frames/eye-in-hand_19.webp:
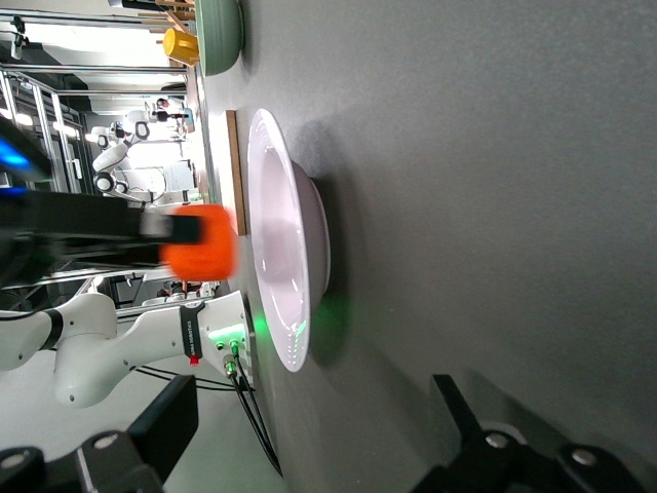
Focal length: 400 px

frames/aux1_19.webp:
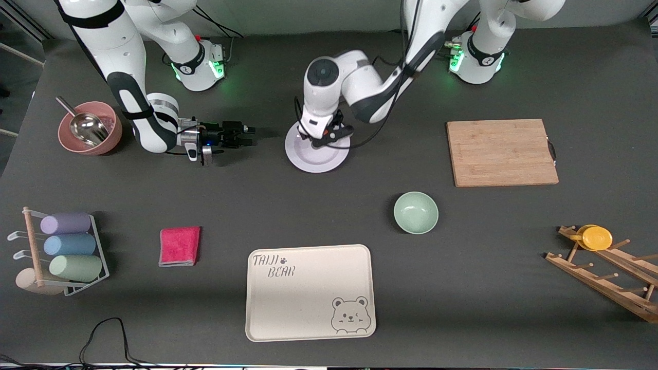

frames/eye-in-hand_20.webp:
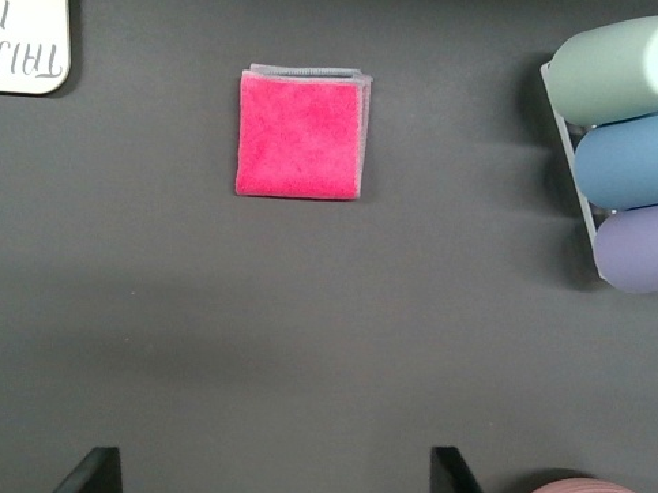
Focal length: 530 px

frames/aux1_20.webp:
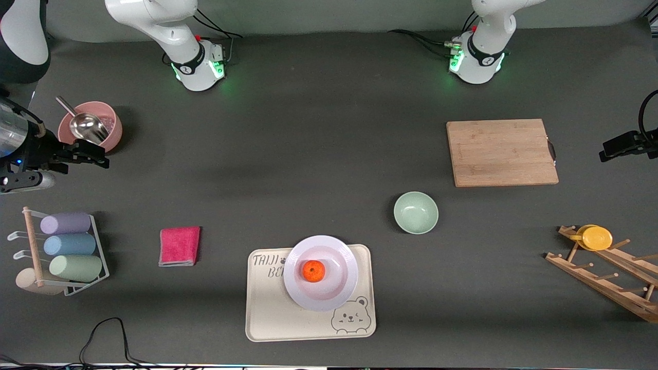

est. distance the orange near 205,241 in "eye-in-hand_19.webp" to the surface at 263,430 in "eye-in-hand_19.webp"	64.9 centimetres
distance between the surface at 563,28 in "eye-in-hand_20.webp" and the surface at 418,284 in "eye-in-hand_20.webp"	27.3 centimetres
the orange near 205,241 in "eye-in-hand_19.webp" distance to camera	29.3 centimetres
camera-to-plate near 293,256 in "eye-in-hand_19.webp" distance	37.2 centimetres
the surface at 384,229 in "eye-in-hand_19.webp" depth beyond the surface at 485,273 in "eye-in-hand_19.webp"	7.0 centimetres
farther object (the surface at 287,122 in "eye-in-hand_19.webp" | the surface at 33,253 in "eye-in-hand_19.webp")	The surface at 287,122 in "eye-in-hand_19.webp"
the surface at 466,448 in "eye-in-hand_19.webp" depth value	10.1 centimetres
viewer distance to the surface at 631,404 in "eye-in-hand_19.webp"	10.0 centimetres
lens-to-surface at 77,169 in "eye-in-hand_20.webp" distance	52.2 centimetres
